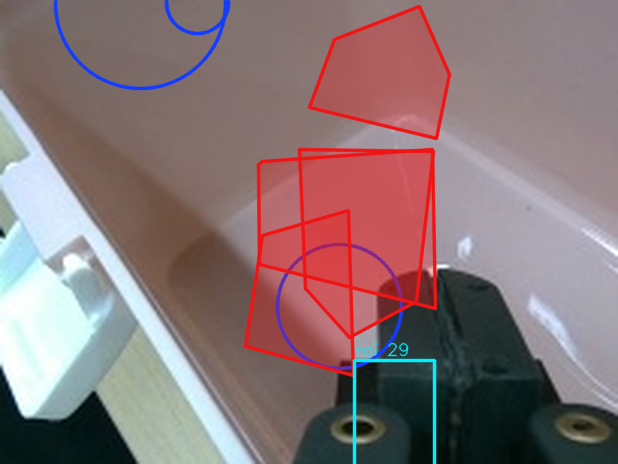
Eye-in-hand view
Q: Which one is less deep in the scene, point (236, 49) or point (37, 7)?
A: Point (37, 7)
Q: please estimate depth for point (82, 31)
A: ~223mm
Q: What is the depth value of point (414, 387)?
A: ~72mm
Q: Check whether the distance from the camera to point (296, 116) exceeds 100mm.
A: Yes
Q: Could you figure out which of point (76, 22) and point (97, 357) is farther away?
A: Point (76, 22)
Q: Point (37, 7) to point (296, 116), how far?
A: ~110mm
